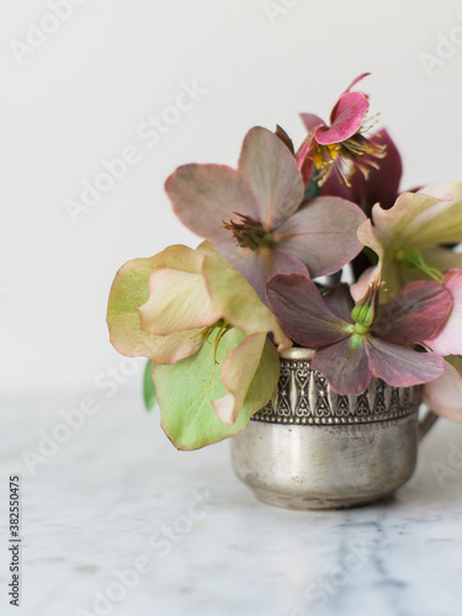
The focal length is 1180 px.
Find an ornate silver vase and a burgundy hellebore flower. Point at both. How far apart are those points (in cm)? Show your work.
Ornate silver vase: at (328, 440), depth: about 41.9 cm
Burgundy hellebore flower: at (266, 213), depth: about 42.6 cm
Offset across the image: about 8.4 cm
Depth offset = 42.6 - 41.9 = 0.7 cm
Straight-line distance = sqrt(offset across the image^2 + depth offset^2) = sqrt(8.4^2 + 0.7^2) = 8.4 cm
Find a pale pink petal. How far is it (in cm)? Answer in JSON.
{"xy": [270, 176], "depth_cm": 42.1}
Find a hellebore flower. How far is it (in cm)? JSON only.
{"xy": [186, 335], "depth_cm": 41.6}
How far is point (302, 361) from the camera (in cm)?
41.5
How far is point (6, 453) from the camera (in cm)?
53.8
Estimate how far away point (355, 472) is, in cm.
42.3
